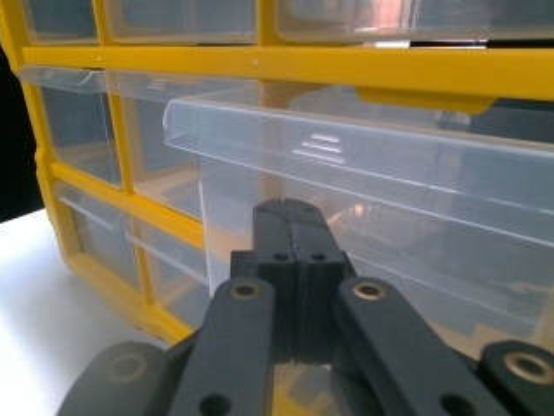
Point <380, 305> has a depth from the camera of 7.0 centimeters.
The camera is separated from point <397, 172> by 8.8 centimeters.
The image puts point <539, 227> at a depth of 7.8 centimeters.
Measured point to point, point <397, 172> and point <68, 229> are 34.7 centimeters apart.
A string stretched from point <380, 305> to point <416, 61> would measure 7.6 centimeters.
